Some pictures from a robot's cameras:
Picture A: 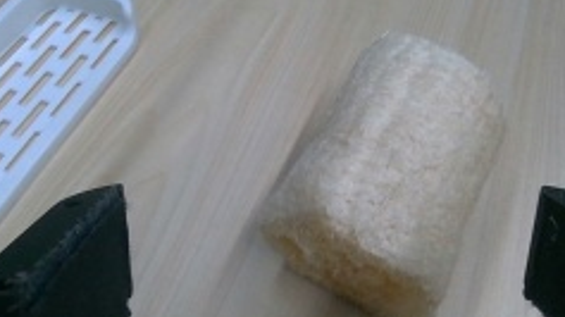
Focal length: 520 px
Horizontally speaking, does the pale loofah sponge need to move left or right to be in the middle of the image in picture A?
left
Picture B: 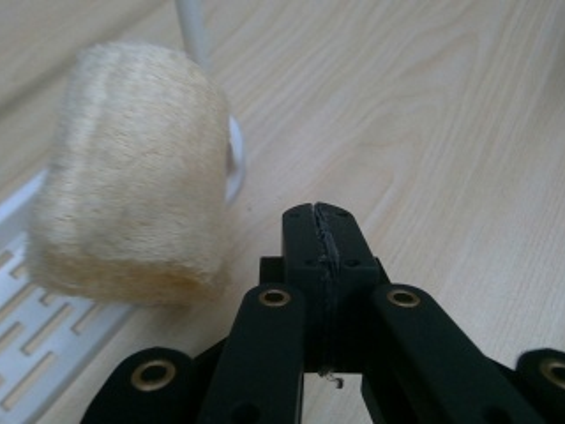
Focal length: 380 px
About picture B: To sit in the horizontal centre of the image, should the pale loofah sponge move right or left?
right
